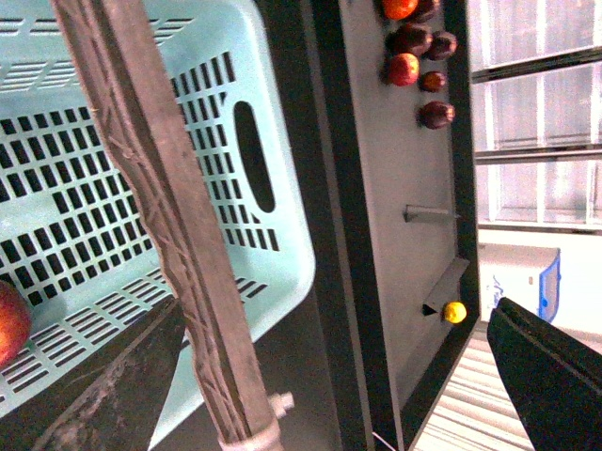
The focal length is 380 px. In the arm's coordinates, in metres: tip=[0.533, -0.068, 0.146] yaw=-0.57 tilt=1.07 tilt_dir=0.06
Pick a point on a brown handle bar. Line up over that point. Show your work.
Brown handle bar: at (169, 225)
Going straight down, the gripper lands at: (158, 283)
Offset right in the picture ≈ 0.001 m
Offset up in the picture ≈ 0.022 m
Picture right, in the arm's axes = (cos(yaw), sin(yaw)) = (cos(-0.57), sin(-0.57)) = (0.842, -0.540)
Picture up, in the arm's axes = (-sin(yaw), cos(yaw)) = (0.540, 0.842)
Move = offset right × picture right + offset up × picture up = 0.001 × (0.842, -0.540) + 0.022 × (0.540, 0.842) = (0.013, 0.018) m
New position = tip + move = (0.533, -0.068) + (0.013, 0.018) = (0.546, -0.050) m
Distance to move = √(0.013² + 0.018²) = 0.022 m
Already lined up (within 0.02 m)? 0.022 ≥ 0.02, so no
